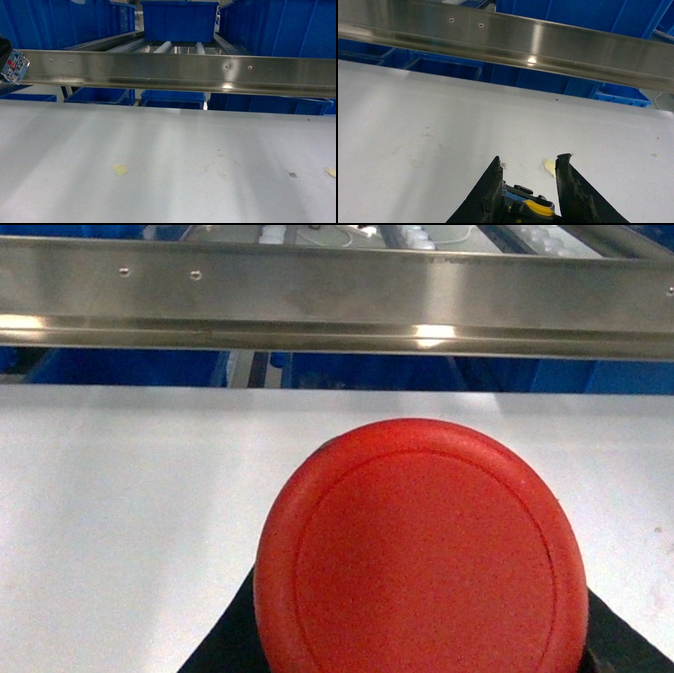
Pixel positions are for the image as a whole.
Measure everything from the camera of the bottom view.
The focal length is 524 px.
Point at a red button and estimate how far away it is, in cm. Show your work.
Pixel: (420, 557)
Opposite edges: (258, 548), (578, 548)
Apparent size = 578 - 258 = 320 px
Real size ≈ 3.9 cm
Depth = focal length * real size / apparent size = 524 * 3.9 / 320 = 6.4 cm
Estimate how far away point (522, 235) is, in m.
0.61
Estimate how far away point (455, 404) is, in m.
0.55
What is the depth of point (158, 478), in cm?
45.5
